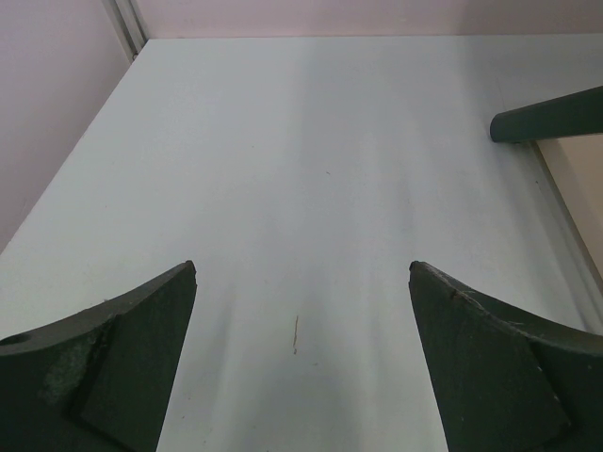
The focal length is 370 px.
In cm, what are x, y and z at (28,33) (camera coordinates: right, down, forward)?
(-26.3, -19.0, 35.0)

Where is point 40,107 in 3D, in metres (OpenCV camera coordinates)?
(-0.264, -0.124, 0.366)

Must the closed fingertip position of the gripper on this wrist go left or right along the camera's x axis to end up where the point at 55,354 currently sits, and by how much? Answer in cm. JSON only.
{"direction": "left", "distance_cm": 4.4}

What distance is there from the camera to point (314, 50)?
1.494ft

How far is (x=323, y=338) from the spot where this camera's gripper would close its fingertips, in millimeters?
89

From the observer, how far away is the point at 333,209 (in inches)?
11.31

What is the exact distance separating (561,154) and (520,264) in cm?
10.9

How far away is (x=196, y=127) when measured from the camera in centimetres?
36.5

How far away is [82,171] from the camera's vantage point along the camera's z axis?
0.333 metres

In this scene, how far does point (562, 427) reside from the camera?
0.065 meters

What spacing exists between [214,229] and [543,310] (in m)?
0.229

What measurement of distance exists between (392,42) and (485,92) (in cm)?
14.6

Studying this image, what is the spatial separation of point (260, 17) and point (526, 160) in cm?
37.0

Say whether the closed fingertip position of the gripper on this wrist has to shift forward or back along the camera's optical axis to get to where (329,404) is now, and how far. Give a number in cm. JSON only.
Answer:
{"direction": "forward", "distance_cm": 5.2}

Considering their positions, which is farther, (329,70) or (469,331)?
(329,70)

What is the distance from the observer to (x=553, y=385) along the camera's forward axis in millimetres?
64

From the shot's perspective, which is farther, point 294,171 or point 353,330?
point 294,171

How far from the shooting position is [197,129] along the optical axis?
36.4 centimetres

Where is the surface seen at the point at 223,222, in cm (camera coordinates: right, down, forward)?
(-6.2, -0.7, 28.5)

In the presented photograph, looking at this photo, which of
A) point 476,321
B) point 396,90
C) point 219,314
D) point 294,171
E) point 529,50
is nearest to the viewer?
point 476,321

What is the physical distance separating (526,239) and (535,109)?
0.108 meters

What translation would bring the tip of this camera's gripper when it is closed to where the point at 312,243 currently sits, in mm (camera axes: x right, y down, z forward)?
(8, -9, 118)

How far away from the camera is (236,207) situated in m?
0.294

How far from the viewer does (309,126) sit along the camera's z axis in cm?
35.8

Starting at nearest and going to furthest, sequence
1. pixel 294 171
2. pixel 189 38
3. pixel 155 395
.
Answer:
pixel 155 395, pixel 294 171, pixel 189 38

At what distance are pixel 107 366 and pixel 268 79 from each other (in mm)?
389

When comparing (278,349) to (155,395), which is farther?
(278,349)
